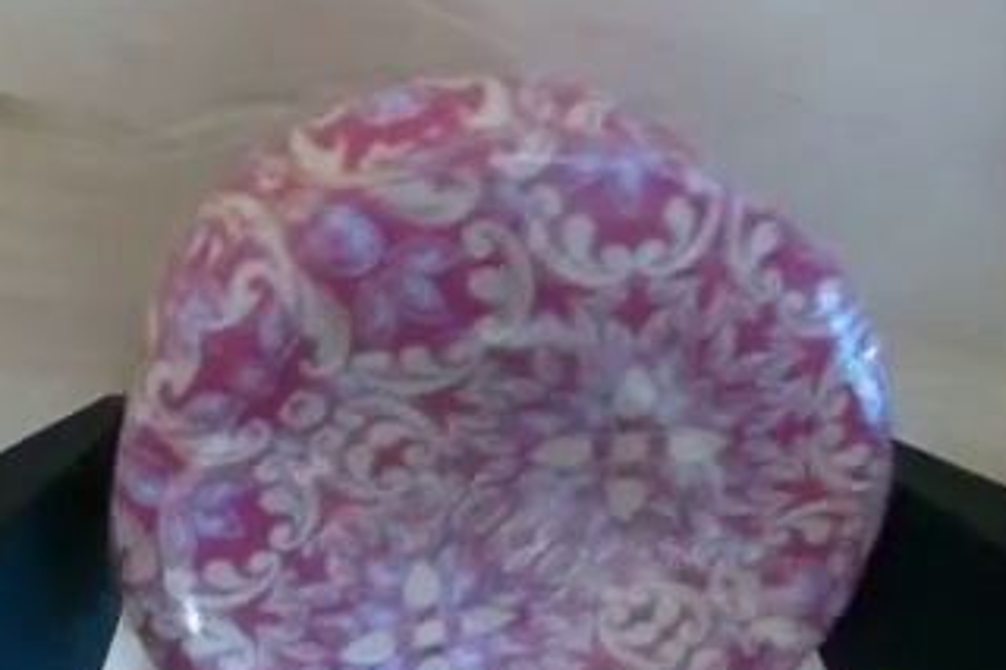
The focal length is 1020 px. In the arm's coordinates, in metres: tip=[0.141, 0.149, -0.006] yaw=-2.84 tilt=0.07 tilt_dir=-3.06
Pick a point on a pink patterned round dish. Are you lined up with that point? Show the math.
Pink patterned round dish: pixel (510, 533)
Going straight down, the gripper lands at: (467, 443)
Gap right in the image: about -0.001 m
Gap up in the image: about 0.008 m (measured parallel to the ground, though from here the point appears below the landing spot)
Image right, in the arm's axes = (cos(yaw), sin(yaw)) = (cos(-2.84), sin(-2.84)) = (-0.955, -0.297)
Image up, in the arm's axes = (-sin(yaw), cos(yaw)) = (0.297, -0.955)
Move = gap right * image right + gap up * image up = -0.001 * (-0.955, -0.297) + 0.008 * (0.297, -0.955) = (0.003, -0.007) m
Target = tip + move = (0.141, 0.149) + (0.003, -0.007) = (0.144, 0.142) m
Distance to move = sqrt(0.003^2 + (-0.007)^2) = 0.008 m
Lined up (within 0.02 m)? 0.008 < 0.02, so yes
